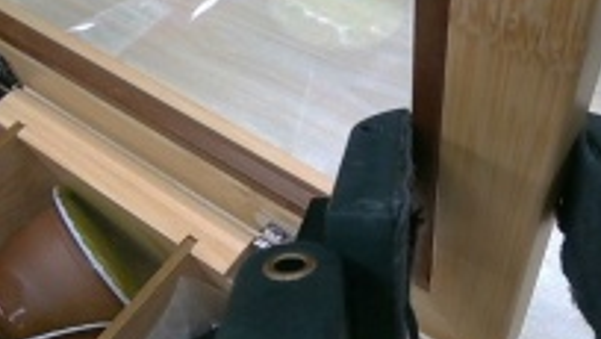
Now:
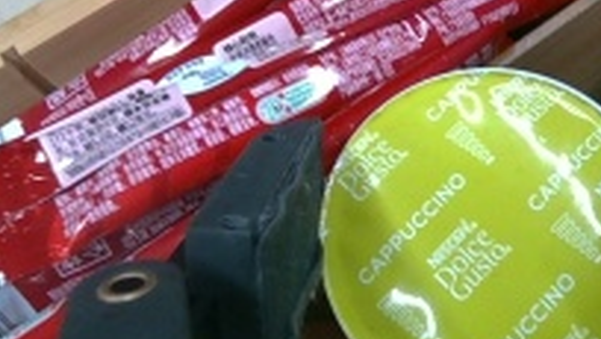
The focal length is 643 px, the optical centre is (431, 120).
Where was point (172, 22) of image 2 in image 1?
out of view
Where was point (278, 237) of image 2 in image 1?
on the gripper
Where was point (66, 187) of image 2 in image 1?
out of view
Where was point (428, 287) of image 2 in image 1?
out of view
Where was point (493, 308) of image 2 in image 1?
out of view
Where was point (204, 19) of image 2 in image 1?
out of view
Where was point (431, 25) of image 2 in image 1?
out of view
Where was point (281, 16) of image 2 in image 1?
out of view
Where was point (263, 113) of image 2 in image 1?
out of view
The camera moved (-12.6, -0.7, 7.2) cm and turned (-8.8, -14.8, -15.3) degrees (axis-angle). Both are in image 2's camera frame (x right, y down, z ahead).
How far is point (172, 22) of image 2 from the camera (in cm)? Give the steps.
Match in image 1: out of view, so can't triangulate
Depth by eye ≈ 13.7 cm
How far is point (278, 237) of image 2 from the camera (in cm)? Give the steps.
Match in image 1: it moves with the camera, so can't triangulate
Depth by eye ≈ 7.1 cm
